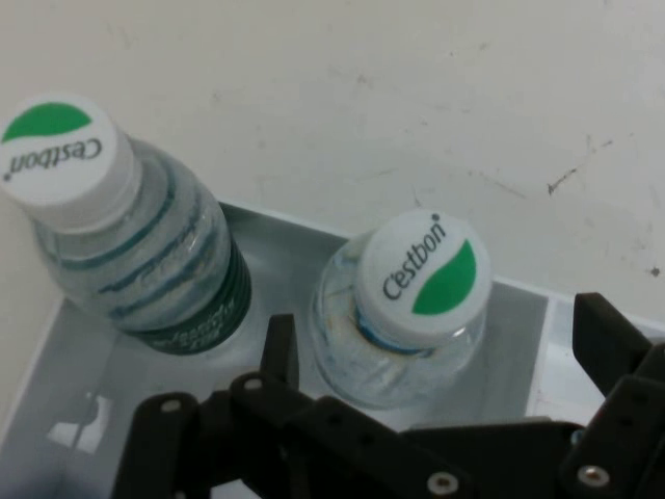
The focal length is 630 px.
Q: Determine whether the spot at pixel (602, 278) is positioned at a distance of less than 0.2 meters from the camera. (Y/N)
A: N
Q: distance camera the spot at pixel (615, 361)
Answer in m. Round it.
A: 0.16 meters
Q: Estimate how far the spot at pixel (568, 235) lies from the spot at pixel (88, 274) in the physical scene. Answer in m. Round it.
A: 0.26 meters
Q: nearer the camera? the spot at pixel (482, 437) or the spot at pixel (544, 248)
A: the spot at pixel (482, 437)
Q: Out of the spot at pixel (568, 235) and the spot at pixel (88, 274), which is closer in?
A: the spot at pixel (88, 274)
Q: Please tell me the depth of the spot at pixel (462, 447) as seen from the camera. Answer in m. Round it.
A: 0.11 meters
